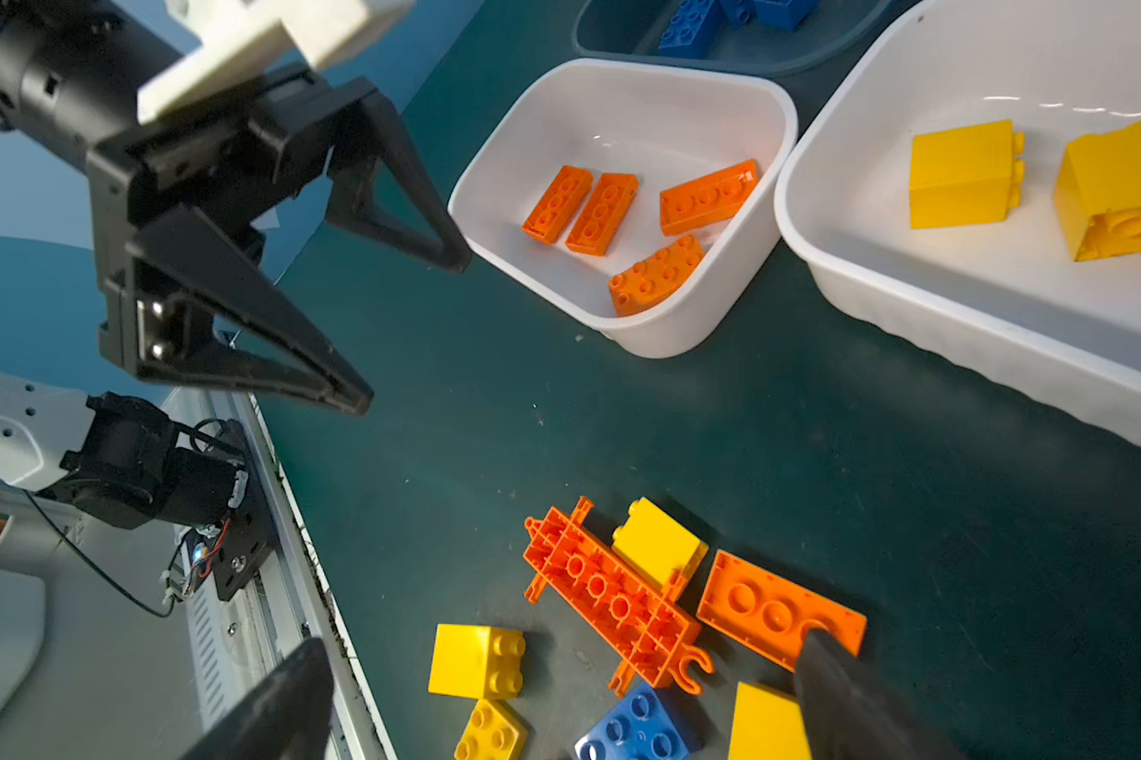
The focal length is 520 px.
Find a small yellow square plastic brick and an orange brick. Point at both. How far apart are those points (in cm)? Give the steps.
Small yellow square plastic brick: pixel (475, 654), depth: about 27.6 cm
Orange brick: pixel (704, 201), depth: about 34.8 cm
Gap across the image: about 28.8 cm
Depth gap = 34.8 - 27.6 = 7.2 cm
Straight-line distance = sqrt(gap across the image^2 + depth gap^2) = sqrt(28.8^2 + 7.2^2) = 29.7 cm
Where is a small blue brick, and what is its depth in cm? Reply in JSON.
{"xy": [628, 753], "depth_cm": 23.2}
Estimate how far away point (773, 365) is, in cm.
28.6
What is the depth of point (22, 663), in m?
0.59
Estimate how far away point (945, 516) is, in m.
0.22
